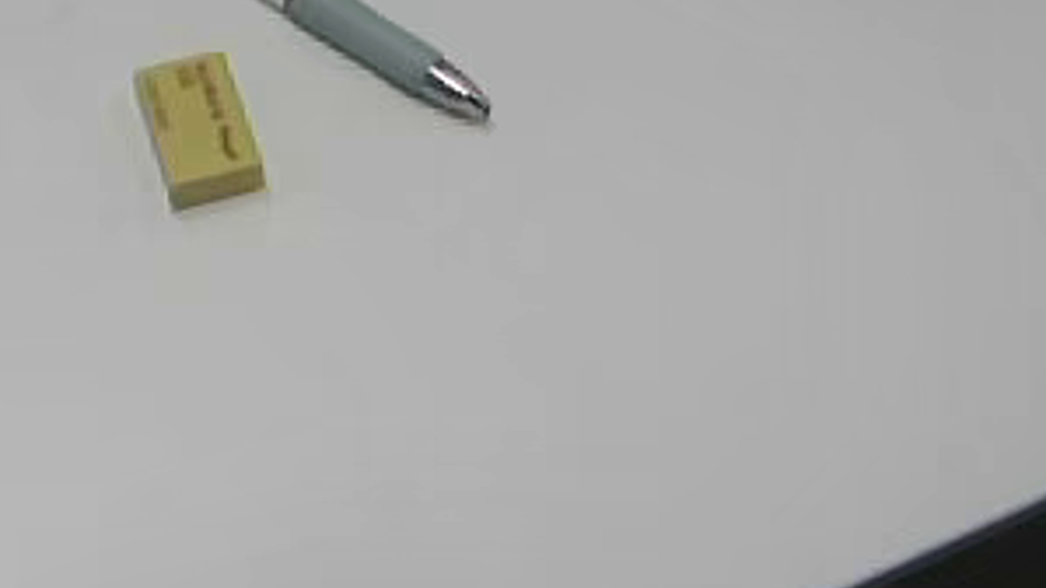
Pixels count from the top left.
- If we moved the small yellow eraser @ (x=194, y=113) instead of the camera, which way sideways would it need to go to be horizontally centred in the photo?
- right
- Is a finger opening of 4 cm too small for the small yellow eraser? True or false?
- false
